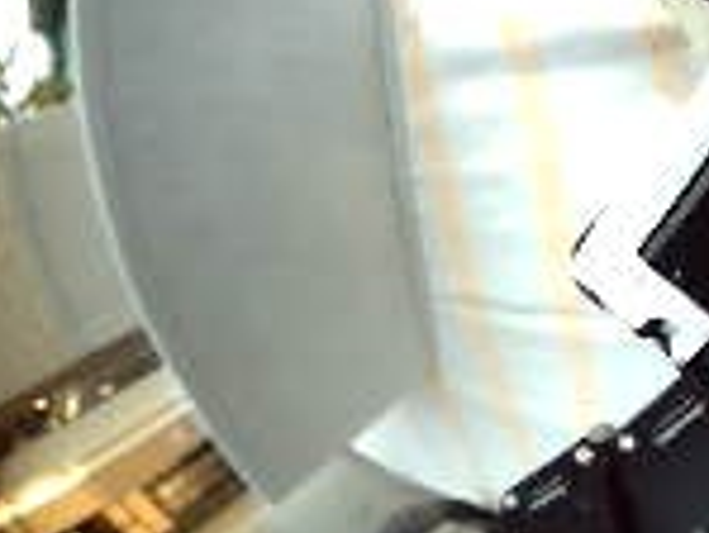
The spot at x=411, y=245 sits 24 cm from the camera.
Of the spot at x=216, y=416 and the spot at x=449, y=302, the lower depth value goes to the spot at x=216, y=416.
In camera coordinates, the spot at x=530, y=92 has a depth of 14 cm.
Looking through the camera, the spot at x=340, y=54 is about 17 cm away.
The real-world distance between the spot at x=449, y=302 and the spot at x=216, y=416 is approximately 16 cm.
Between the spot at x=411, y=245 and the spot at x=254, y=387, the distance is 13 cm.
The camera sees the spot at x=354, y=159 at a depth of 20 cm.
